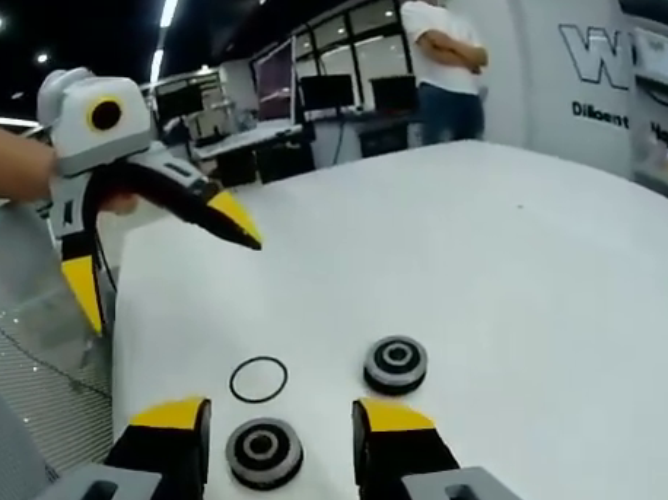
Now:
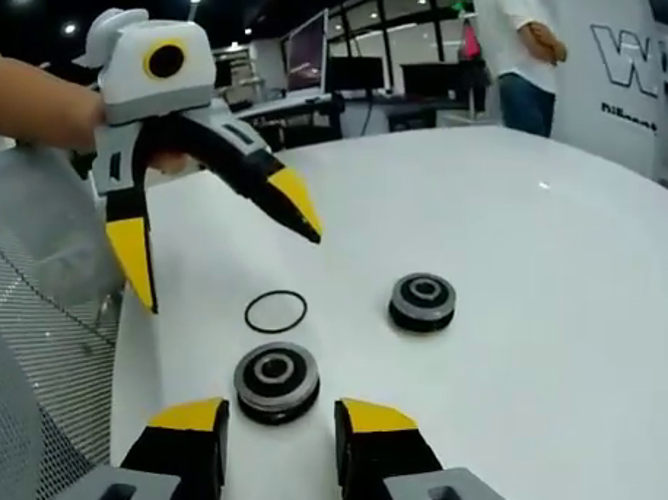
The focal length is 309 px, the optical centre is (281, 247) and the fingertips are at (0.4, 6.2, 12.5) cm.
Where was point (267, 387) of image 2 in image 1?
[256, 461]
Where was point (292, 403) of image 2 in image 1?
[279, 474]
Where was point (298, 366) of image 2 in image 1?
[281, 442]
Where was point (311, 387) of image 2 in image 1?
[295, 456]
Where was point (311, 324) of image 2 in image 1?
[291, 387]
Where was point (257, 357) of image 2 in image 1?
[245, 433]
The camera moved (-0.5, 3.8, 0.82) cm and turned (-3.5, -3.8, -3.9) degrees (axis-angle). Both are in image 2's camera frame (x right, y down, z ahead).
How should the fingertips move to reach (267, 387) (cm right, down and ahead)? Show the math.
In image 1: (256, 461)
Lens distortion: too large to triangulate
Depth ≈ 13.1 cm
Right of the camera ≈ -0.7 cm
Down from the camera ≈ 6.4 cm
Offset = (right, down, depth) - fingertips = (-0.7, 6.4, 13.1) - (0.4, 6.2, 12.5) = (-1.1, 0.2, 0.6) cm
Between the fingers? maybe
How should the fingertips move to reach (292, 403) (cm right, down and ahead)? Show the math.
In image 1: (279, 474)
Lens distortion: too large to triangulate
Depth ≈ 12.7 cm
Right of the camera ≈ 0.5 cm
Down from the camera ≈ 7.0 cm
Offset = (right, down, depth) - fingertips = (0.5, 7.0, 12.7) - (0.4, 6.2, 12.5) = (0.1, 0.8, 0.2) cm
Between the fingers? yes
